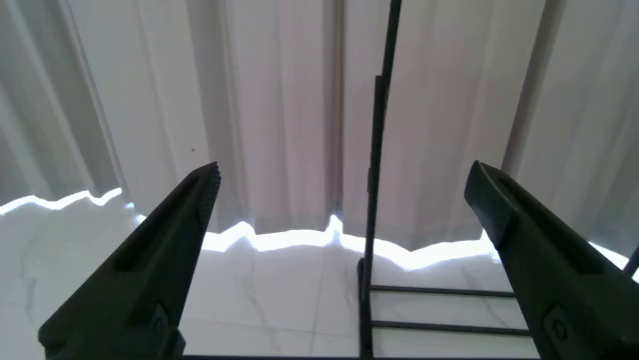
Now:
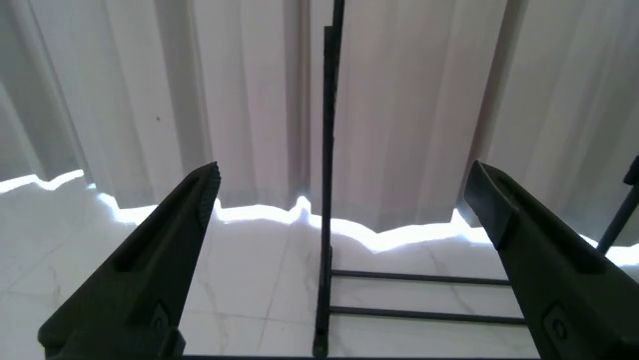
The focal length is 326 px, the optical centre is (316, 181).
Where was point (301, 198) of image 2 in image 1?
[333, 219]
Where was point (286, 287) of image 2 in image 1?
[328, 302]
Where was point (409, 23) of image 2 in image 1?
[444, 56]
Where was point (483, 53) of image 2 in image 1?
[514, 82]
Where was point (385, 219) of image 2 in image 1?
[418, 237]
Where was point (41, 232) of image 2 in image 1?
[98, 249]
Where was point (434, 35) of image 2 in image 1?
[467, 66]
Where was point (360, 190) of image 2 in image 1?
[393, 208]
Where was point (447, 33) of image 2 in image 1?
[480, 64]
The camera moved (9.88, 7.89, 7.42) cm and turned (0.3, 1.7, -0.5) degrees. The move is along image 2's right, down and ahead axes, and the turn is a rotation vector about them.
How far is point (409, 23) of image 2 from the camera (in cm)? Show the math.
In image 1: (444, 56)
Lens distortion: small
Without the rotation = (444, 56) rotated by (-0.3, -1.7, 0.5) degrees = (434, 60)
Disparity in y = 60 - 23 = 37 px
Pixels from centre = 60 - 181 = -121 px
Depth = (focal length * move down - pixels from centre * move ahead) / disparity = (326 * 7.89 - (-121) * 7.42) / 37 = (2572.14 - (-897.82)) / 37 = 3469.96 / 37 = 93.8 cm
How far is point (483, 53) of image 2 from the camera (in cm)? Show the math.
In image 1: (514, 82)
Lens distortion: small
Without the rotation = (514, 82) rotated by (-0.3, -1.7, 0.5) degrees = (502, 87)
Disparity in y = 87 - 53 = 34 px
Pixels from centre = 87 - 181 = -94 px
Depth = (focal length * move down - pixels from centre * move ahead) / disparity = (326 * 7.89 - (-94) * 7.42) / 34 = (2572.14 - (-697.48)) / 34 = 3269.62 / 34 = 96.2 cm
